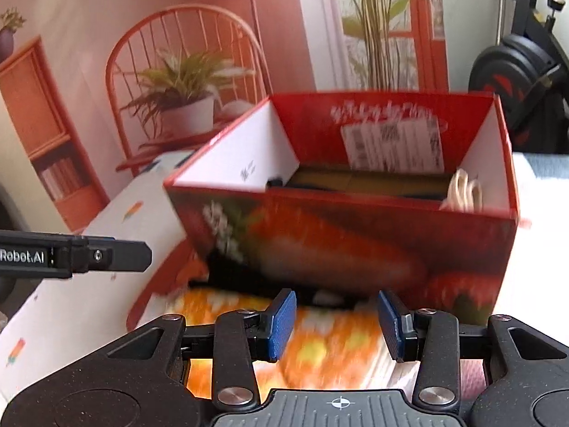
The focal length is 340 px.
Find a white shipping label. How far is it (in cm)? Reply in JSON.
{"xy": [407, 144], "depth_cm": 42.7}
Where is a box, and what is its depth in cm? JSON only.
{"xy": [356, 239], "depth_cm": 25.1}
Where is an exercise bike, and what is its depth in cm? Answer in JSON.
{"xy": [549, 113], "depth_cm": 83.2}
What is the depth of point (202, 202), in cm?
29.0
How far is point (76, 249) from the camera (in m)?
0.139
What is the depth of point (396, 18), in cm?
76.7
